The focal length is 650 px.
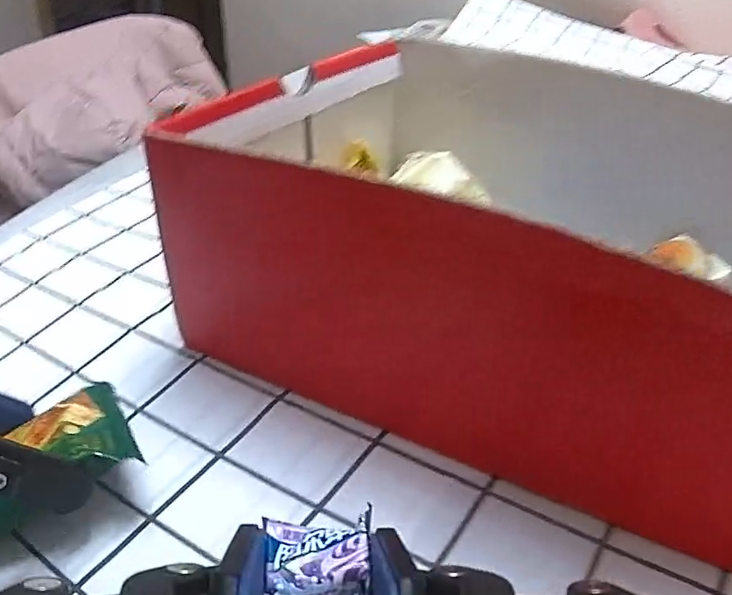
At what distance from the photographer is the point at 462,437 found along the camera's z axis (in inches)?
9.00

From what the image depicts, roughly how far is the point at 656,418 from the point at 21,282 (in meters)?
0.346

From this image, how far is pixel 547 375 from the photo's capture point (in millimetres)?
192

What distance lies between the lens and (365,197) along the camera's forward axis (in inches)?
7.59

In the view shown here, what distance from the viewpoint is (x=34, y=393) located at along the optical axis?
0.272 m

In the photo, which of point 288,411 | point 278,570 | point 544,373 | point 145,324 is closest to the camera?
point 278,570

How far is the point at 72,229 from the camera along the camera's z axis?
1.350ft

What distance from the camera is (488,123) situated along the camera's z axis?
1.254 feet

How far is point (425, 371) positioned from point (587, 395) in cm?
5.7

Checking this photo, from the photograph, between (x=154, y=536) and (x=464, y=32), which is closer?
(x=154, y=536)

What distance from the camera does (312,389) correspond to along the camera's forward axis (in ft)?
0.857

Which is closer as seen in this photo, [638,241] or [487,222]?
[487,222]

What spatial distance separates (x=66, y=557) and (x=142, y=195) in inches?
12.22

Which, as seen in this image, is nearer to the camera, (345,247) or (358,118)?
(345,247)

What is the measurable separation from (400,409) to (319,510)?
48 mm

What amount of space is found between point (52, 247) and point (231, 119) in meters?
0.188

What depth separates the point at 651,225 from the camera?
354mm

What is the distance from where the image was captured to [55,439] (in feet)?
0.641

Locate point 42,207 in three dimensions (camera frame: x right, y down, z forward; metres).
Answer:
(-0.243, -0.075, 0.450)

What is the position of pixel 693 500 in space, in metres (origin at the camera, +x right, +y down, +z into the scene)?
(0.107, 0.061, 0.184)

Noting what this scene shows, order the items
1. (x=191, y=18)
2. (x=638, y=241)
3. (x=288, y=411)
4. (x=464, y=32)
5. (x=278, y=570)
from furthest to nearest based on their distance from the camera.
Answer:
(x=191, y=18) → (x=464, y=32) → (x=638, y=241) → (x=288, y=411) → (x=278, y=570)

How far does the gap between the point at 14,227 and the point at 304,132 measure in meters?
0.245

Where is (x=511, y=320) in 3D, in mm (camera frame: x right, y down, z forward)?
(42, 6, 188)
